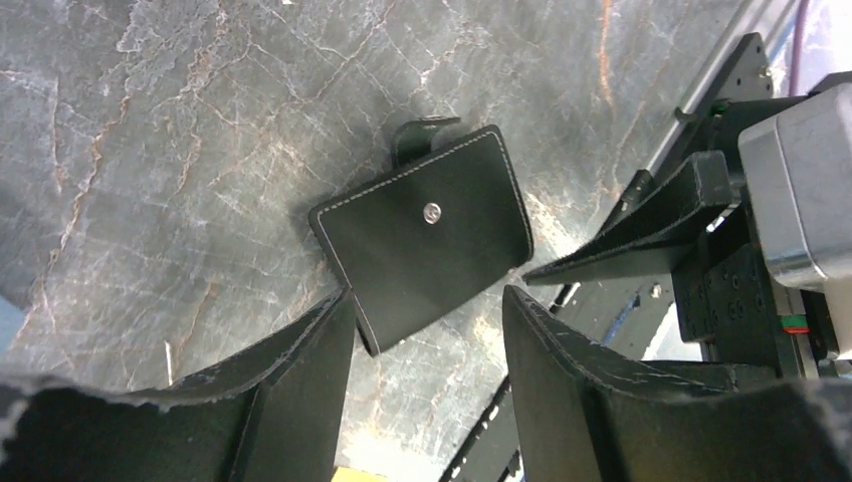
**Question:** Determine how far the end effector tips are from the card holder at (x=422, y=236).
**Answer:** 5.6 centimetres

